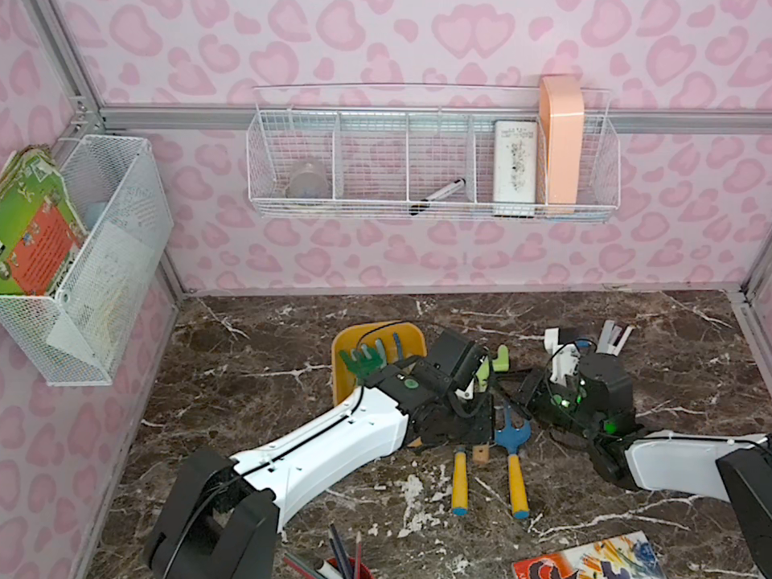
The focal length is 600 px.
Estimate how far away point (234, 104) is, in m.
0.965
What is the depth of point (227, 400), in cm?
106.9
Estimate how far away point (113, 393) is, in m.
1.058
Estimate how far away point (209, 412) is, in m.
1.056
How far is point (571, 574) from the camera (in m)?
0.853
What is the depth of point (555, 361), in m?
0.866
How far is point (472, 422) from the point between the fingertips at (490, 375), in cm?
15.3
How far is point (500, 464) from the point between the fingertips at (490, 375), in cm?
16.2
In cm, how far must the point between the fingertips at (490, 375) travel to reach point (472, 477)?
17.4
